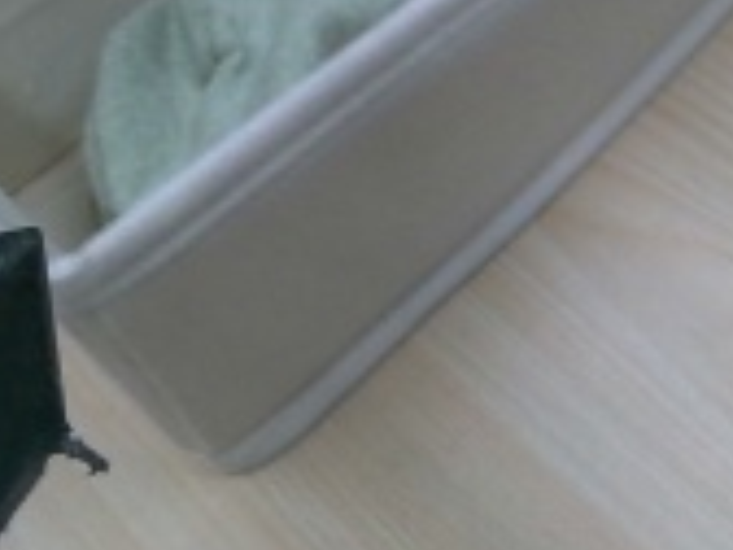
The camera's distance to the spot at pixel x=543, y=146 is greater than its distance to the spot at pixel x=325, y=137 by 3.1 inches.
The z-distance from the camera to the cloth located at x=220, y=54 is 9.3 inches.
Seen from the camera, of the spot at pixel x=167, y=307 and the spot at pixel x=669, y=98 the further one is the spot at pixel x=669, y=98.
The camera sees the spot at pixel x=119, y=539 at a depth of 9.2 inches.
The spot at pixel x=556, y=364 appears at a camera distance of 9.6 inches.
